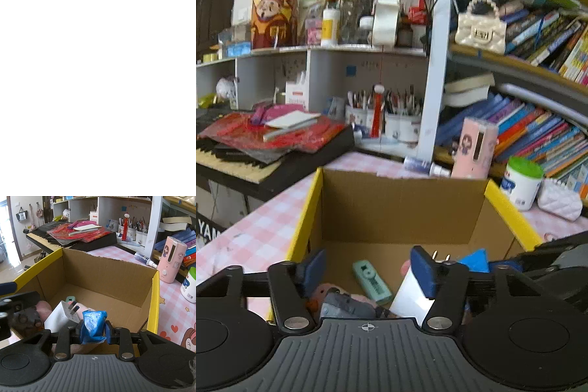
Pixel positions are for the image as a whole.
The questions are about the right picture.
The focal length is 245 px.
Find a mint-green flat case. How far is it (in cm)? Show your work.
Position in the image: (372, 282)
Edge pixels: (361, 288), (380, 276)
Apparent size = √((380 - 361)² + (288 - 276)²) = 22 px
Actual size ≈ 2.6 cm
Distance = focal length × actual size / apparent size = 245 × 2.6 / 22 = 29.0 cm
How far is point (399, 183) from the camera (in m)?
0.31
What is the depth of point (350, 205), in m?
0.33
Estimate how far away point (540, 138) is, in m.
0.54
